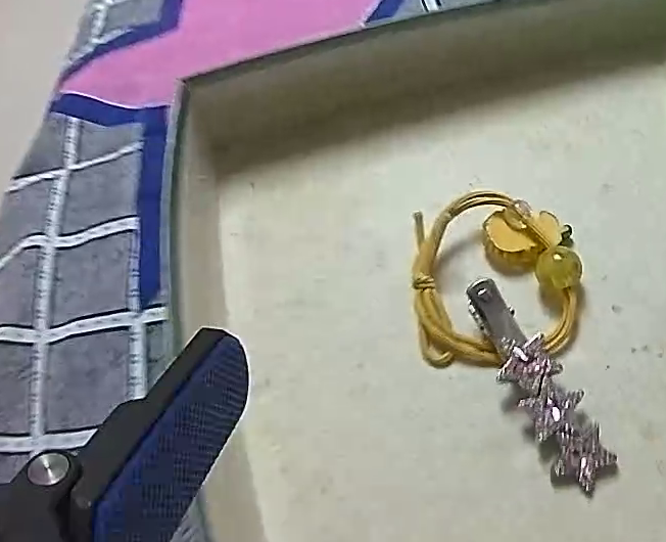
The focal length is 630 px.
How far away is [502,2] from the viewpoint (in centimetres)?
20.1

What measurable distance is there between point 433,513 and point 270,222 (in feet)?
0.35

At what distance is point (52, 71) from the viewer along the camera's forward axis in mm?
1272

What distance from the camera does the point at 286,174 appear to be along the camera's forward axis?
222 mm

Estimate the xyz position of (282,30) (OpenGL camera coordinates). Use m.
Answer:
(-0.026, 0.107, -0.273)

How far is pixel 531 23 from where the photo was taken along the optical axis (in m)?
0.20

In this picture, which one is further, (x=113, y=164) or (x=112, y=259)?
(x=113, y=164)

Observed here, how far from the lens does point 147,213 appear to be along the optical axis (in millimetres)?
230

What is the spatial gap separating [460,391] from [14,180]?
0.689ft

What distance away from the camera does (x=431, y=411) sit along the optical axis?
0.17m

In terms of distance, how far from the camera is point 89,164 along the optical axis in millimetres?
250

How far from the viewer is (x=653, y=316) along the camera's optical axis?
0.16m

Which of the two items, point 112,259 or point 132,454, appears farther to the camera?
point 112,259

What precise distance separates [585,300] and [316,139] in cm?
11.0

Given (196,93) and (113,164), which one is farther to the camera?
(113,164)

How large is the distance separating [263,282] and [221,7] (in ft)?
0.53

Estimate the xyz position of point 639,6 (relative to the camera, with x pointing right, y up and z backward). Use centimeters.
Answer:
(11.3, 9.9, -20.1)
